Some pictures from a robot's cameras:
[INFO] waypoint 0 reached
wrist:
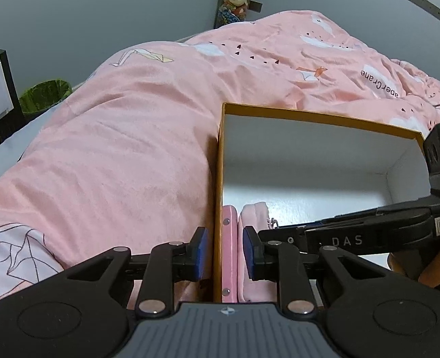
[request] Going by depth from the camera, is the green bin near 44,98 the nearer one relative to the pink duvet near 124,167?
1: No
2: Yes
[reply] 1
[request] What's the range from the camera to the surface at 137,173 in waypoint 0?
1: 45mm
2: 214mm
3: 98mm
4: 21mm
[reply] 2
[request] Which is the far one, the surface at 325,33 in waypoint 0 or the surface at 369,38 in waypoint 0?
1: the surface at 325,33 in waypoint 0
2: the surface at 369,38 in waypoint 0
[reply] 2
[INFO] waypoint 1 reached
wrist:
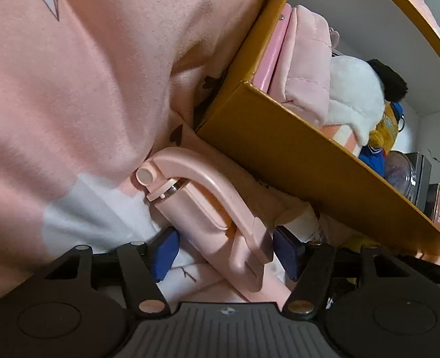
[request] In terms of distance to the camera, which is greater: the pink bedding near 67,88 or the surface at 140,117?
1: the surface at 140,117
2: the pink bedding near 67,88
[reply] 1
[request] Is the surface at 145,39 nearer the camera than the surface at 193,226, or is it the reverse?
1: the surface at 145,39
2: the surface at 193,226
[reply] 1
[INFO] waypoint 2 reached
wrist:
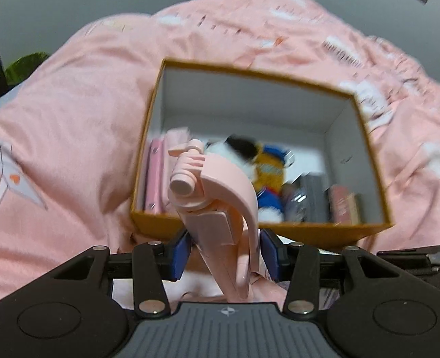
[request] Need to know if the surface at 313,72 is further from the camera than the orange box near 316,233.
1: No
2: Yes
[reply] 2
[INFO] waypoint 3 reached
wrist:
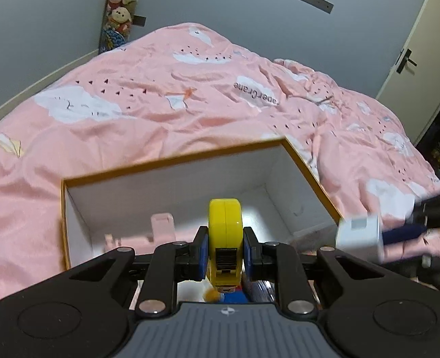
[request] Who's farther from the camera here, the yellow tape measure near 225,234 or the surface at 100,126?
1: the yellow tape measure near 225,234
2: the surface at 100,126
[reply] 2
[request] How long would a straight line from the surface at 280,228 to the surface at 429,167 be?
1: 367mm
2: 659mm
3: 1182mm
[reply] 3
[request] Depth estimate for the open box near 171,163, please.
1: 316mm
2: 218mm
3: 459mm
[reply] 1
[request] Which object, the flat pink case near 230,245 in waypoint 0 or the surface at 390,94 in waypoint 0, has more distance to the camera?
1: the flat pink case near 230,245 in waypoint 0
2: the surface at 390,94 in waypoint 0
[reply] 2
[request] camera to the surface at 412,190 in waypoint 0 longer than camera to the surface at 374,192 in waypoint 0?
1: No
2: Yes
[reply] 1
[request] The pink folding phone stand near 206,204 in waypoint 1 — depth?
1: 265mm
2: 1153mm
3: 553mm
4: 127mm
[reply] 4
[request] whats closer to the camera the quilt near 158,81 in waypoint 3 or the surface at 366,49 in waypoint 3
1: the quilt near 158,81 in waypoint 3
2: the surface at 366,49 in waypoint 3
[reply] 1
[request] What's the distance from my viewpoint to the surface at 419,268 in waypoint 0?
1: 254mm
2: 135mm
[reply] 2
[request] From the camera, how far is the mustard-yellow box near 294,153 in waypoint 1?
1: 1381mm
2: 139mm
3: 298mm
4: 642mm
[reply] 2
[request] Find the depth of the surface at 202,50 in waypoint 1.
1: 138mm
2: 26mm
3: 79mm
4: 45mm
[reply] 1
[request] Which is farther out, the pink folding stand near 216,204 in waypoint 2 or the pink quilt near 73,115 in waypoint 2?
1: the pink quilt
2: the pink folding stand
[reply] 1
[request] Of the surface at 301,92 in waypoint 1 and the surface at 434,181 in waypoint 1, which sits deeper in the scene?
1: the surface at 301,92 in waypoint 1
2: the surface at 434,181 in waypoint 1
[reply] 2
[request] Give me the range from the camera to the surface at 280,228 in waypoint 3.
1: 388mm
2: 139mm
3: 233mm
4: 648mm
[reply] 1
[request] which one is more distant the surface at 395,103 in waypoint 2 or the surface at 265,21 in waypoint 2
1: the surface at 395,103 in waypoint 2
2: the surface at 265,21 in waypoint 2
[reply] 2
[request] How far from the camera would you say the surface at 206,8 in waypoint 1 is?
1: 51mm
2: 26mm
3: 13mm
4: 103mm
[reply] 4
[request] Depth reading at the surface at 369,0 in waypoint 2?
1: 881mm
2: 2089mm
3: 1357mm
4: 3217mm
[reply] 3
